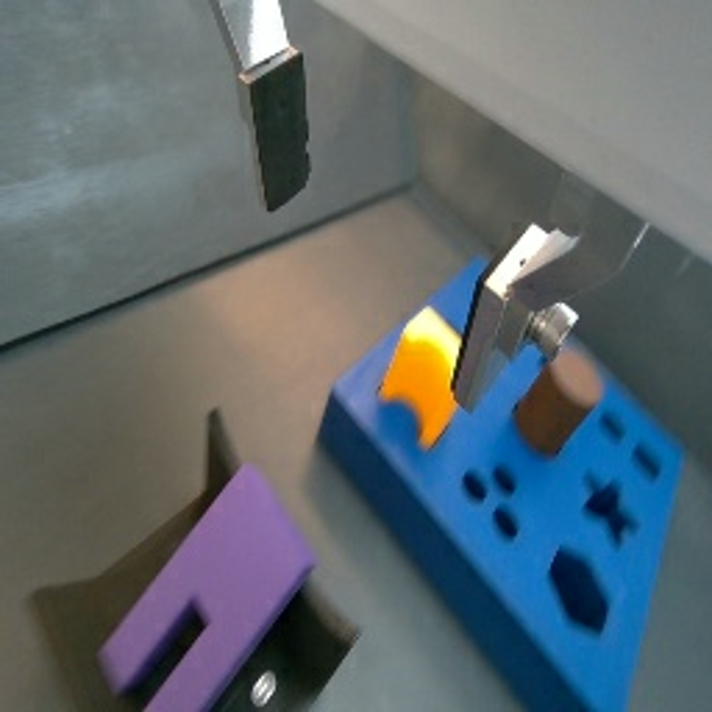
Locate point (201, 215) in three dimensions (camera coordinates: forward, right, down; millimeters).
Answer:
(398, -135, -97)

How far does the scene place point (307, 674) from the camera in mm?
251

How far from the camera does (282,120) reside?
0.490ft

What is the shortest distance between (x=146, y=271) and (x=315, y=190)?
0.653 ft

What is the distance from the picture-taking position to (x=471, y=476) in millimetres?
310

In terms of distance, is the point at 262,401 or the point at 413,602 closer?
the point at 413,602

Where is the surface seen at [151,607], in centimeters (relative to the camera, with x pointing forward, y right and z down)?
(21.6, -9.9, 9.5)

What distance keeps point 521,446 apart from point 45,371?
0.355 meters

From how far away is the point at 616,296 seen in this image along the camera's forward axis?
47.6 centimetres

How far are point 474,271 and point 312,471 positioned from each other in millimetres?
229

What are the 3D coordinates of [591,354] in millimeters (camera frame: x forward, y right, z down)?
(500, 282, -1)

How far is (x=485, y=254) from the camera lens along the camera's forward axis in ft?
1.825

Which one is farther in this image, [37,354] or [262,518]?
[37,354]

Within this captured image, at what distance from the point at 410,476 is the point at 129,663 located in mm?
177

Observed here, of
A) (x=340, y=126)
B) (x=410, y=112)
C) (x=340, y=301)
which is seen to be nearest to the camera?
(x=340, y=301)

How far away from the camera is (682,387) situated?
0.453m

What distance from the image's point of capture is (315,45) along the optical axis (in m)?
0.487

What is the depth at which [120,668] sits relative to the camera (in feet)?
0.694

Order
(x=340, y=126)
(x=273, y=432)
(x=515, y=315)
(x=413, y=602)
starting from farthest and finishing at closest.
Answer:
1. (x=340, y=126)
2. (x=273, y=432)
3. (x=413, y=602)
4. (x=515, y=315)

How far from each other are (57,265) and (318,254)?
0.237 metres

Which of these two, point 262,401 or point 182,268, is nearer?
point 262,401

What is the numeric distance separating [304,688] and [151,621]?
0.091 meters

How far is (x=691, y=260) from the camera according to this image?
0.432 meters
